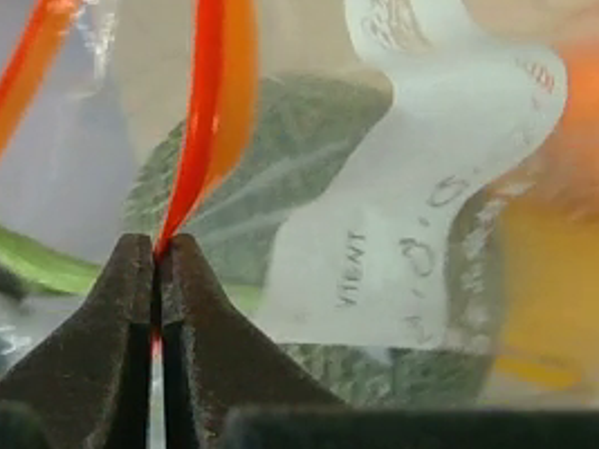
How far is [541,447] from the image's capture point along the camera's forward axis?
3.6cm

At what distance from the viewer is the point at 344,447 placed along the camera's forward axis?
35 millimetres

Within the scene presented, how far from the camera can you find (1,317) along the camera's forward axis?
0.759ft

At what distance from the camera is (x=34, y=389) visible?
3.22 inches

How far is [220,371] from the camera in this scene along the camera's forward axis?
89 mm

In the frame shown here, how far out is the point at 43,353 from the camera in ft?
0.303

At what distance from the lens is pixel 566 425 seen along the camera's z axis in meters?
0.037
